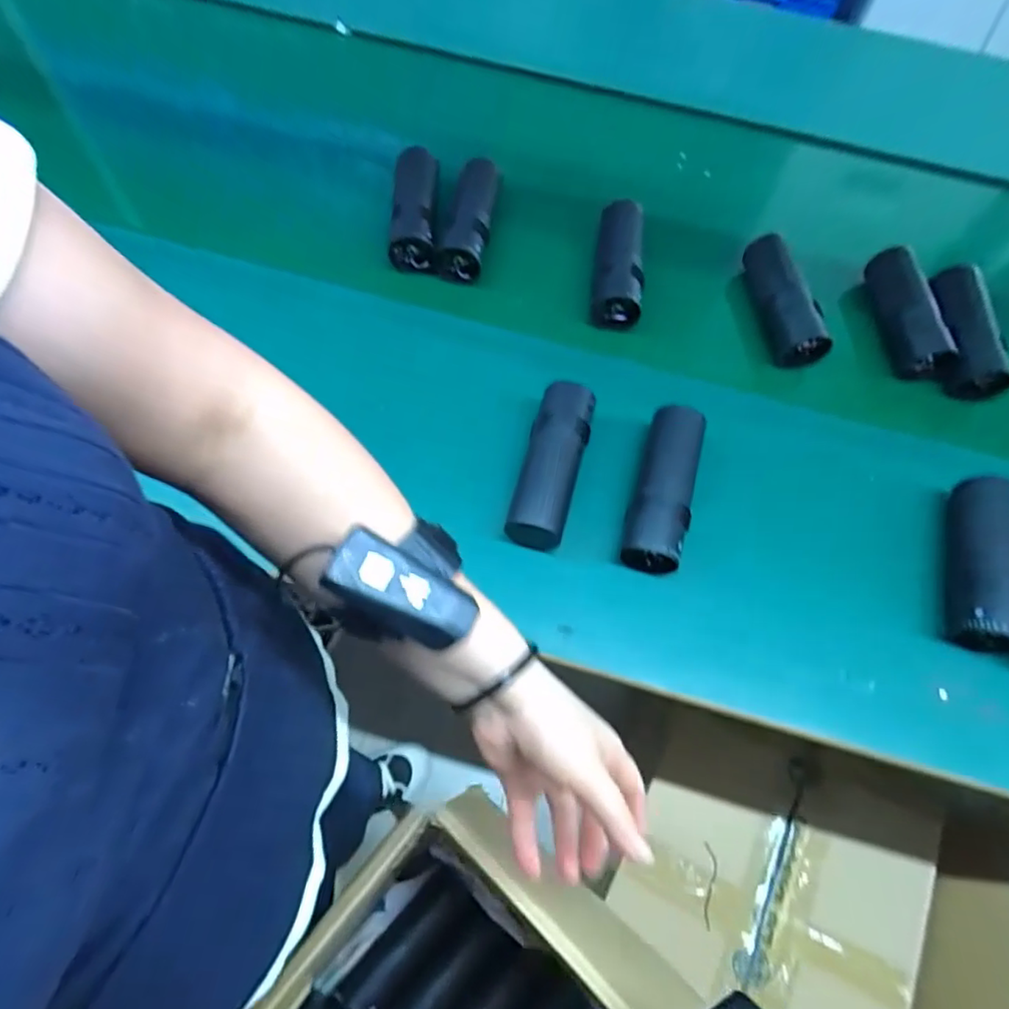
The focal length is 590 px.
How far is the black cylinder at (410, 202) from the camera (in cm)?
71.0
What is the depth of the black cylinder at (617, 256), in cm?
69.2
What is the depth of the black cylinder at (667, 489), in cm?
57.4
